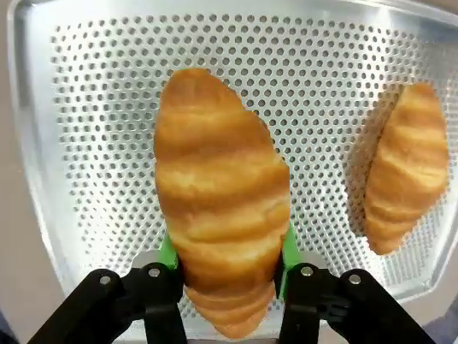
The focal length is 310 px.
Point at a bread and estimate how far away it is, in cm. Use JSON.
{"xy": [223, 176], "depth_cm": 10.4}
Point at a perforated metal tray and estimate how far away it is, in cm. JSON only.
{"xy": [318, 56], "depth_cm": 20.0}
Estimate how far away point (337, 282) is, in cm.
9.6
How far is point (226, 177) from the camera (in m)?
0.105
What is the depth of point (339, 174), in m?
0.234
